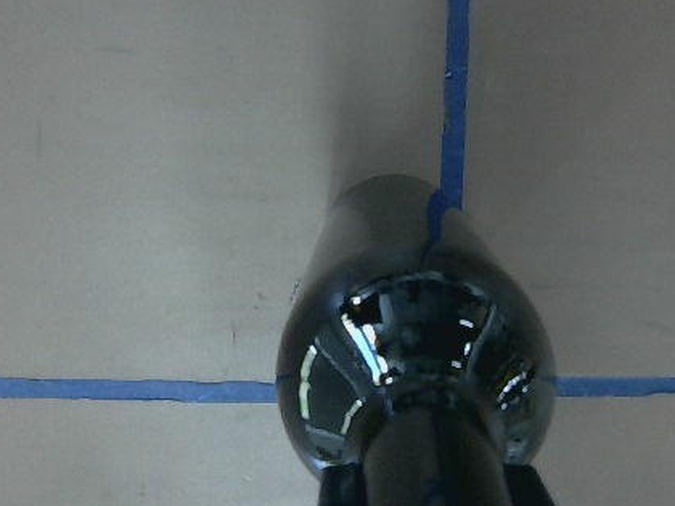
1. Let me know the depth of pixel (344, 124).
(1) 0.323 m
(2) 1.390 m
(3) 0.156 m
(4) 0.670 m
1
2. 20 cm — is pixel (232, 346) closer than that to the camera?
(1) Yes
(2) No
2
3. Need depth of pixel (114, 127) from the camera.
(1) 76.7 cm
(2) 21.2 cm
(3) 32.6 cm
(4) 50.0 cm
3
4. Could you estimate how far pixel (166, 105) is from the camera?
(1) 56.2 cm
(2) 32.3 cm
2
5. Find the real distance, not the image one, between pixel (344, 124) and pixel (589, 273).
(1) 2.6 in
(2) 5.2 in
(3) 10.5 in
2
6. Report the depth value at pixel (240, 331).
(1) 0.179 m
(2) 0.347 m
2
